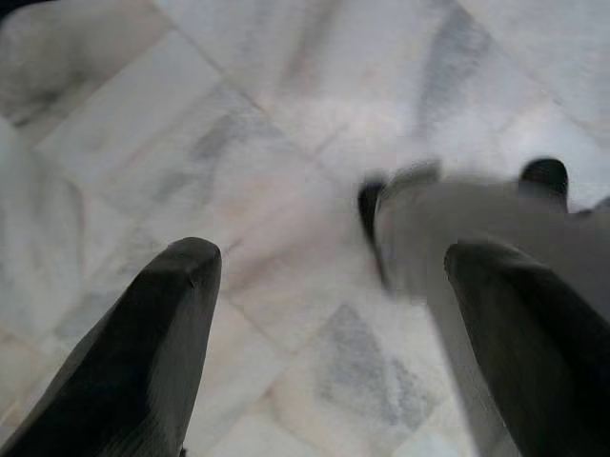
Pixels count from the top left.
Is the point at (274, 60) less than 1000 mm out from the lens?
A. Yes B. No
A
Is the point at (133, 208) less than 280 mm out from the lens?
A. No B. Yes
A
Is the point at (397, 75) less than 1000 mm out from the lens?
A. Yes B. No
A
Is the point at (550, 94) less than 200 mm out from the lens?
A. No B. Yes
A
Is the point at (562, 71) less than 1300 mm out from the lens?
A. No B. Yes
B
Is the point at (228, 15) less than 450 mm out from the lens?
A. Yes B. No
B
